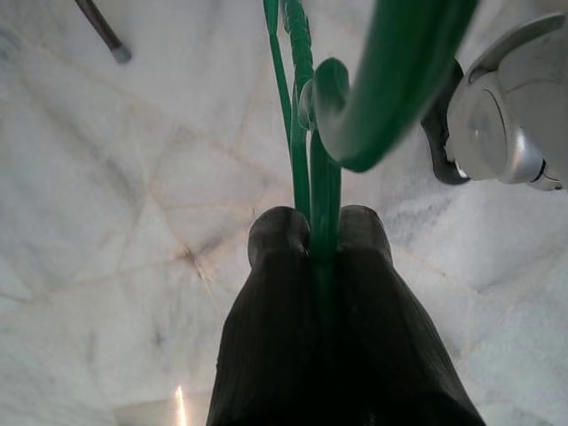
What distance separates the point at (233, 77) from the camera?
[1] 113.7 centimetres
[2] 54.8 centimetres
2
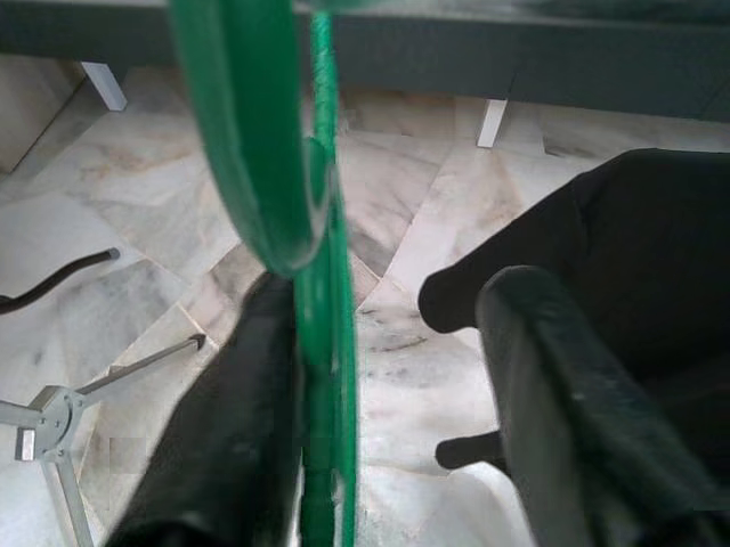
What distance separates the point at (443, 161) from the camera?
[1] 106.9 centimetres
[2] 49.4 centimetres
1
